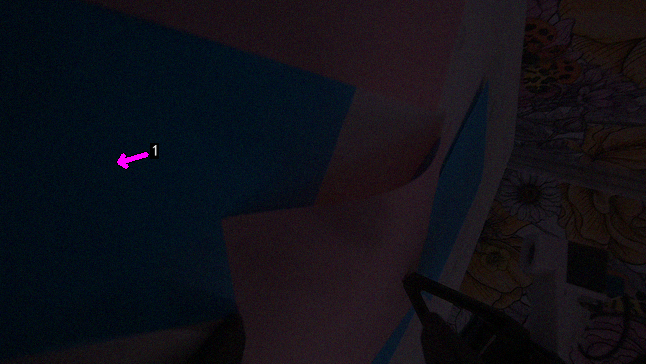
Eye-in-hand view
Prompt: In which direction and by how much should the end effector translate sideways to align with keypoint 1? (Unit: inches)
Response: 1.9 to the left

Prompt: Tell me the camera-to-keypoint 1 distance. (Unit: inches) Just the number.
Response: 2.2

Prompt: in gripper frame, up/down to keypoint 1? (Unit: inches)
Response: 2.6 up

